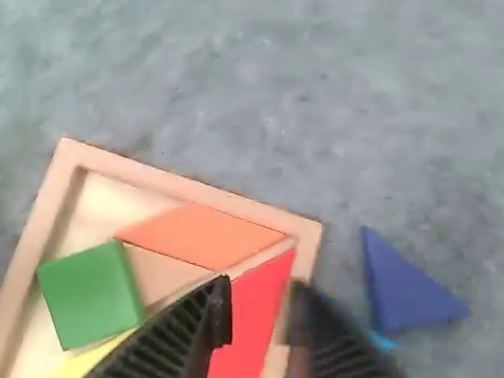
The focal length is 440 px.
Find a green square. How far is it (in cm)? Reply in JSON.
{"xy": [89, 293], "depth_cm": 18.2}
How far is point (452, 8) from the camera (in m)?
0.245
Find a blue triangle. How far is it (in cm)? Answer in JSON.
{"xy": [401, 285], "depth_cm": 20.8}
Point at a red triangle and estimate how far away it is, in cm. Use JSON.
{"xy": [251, 353], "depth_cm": 19.3}
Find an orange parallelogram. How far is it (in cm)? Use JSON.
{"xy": [204, 236], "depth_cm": 19.5}
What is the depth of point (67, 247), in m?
0.192
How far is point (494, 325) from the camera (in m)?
0.220
